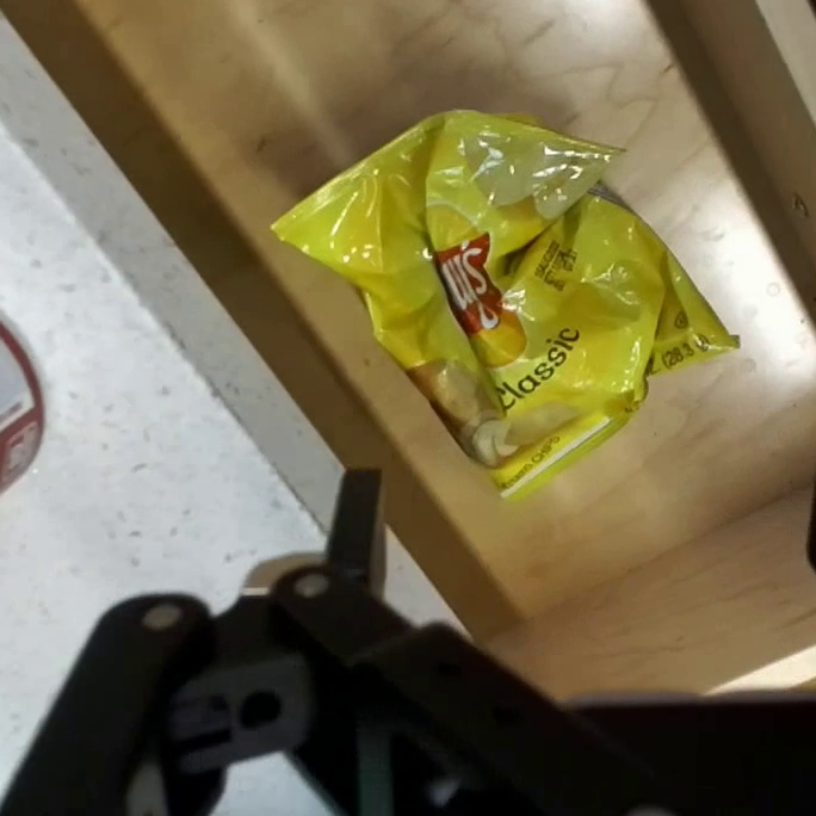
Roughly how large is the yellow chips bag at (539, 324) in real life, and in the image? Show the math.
Real size ≈ 13.0 cm
Opposite edges: (405, 133), (613, 429)
Size in the image = √((613 − 405)² + (429 − 133)²) = 362 px
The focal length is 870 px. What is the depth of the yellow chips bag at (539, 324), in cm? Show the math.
Depth = focal length × real size ÷ size in the image = 870 × 13.0 ÷ 362 = 31.2 cm
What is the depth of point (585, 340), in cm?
30.2
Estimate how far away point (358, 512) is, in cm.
14.1
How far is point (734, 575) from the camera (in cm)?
35.0
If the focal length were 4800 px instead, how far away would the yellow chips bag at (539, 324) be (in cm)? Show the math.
Depth = focal length × real size ÷ size in the image = 4800 × 13.0 ÷ 362 = 172.4 cm
